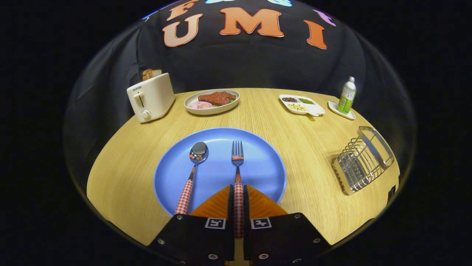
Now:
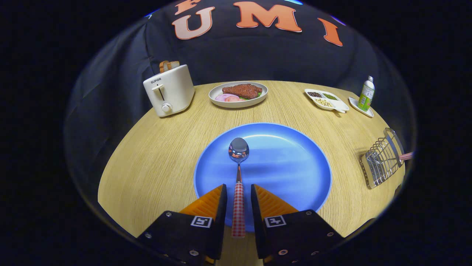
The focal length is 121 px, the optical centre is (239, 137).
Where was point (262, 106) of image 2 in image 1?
[232, 113]
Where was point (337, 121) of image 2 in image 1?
[309, 125]
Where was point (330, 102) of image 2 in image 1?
[304, 107]
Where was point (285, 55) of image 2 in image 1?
[265, 62]
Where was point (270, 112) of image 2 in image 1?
[239, 118]
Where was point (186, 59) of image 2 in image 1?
[172, 66]
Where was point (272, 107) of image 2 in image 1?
[241, 113]
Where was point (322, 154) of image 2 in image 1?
[278, 157]
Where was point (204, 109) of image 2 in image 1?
[179, 116]
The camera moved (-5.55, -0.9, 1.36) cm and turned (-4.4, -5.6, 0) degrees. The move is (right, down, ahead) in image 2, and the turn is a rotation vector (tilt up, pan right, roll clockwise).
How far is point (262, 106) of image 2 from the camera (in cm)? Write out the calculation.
In image 1: (232, 113)
Lens distortion: too large to triangulate
Estimated depth ≈ 34.4 cm
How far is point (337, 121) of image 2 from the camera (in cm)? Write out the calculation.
In image 1: (309, 125)
Lens distortion: too large to triangulate
Estimated depth ≈ 26.3 cm
